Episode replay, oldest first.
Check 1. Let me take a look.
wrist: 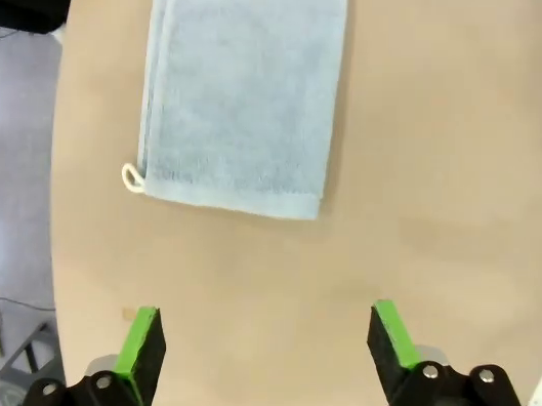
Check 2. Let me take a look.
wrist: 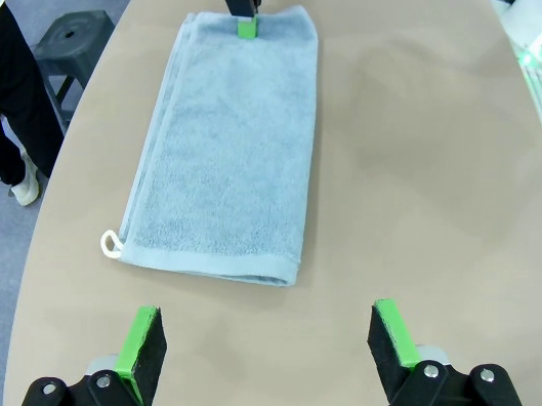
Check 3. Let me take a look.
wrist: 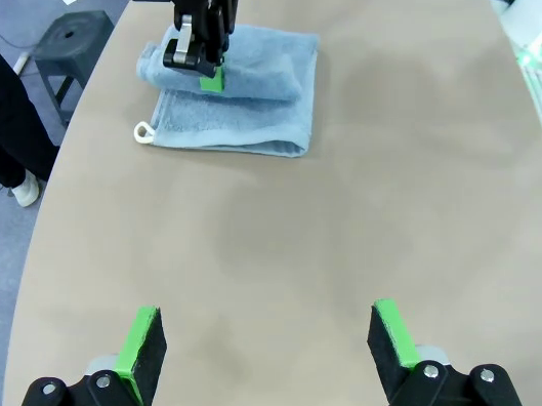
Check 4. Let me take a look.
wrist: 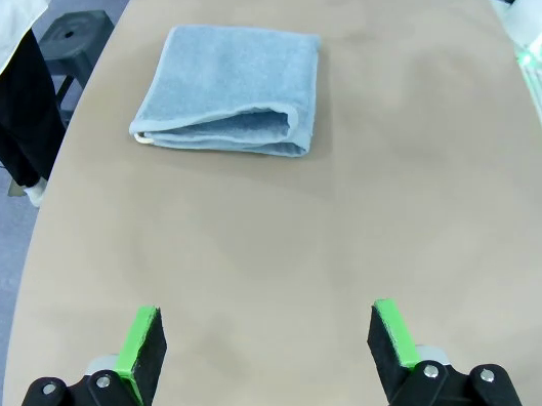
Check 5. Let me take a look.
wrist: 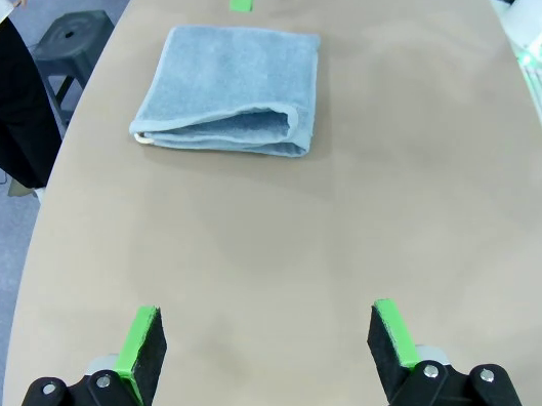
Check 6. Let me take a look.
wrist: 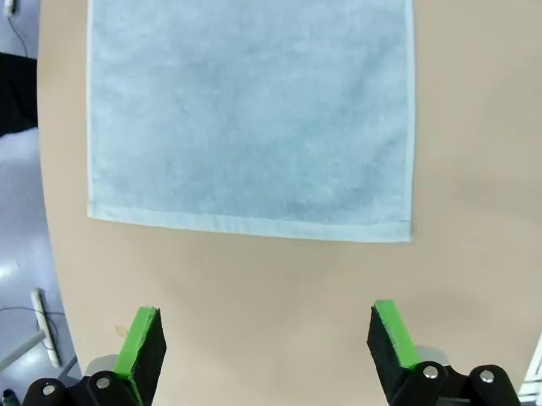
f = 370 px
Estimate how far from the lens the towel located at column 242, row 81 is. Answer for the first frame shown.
Around 31.1 centimeters.
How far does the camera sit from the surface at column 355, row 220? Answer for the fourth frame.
Around 34.4 centimeters.
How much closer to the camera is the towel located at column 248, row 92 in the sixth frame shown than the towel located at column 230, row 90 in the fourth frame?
7.6 centimeters.
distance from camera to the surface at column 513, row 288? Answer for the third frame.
Around 31.5 centimeters.
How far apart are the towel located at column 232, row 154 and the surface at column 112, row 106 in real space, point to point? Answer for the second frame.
Around 16.5 centimeters.
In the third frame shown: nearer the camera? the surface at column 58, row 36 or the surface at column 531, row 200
The surface at column 531, row 200.
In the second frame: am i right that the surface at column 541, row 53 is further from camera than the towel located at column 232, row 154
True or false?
True.
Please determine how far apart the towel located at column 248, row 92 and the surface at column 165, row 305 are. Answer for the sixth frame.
Around 24.9 centimeters.
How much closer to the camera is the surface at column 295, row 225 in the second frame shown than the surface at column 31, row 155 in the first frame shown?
95.4 centimeters.
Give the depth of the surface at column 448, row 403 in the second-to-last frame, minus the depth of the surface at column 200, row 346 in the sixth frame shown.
-32.2 centimeters.
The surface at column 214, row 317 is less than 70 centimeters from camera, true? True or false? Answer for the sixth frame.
True.
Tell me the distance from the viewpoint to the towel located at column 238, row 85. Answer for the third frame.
Around 38.0 centimeters.
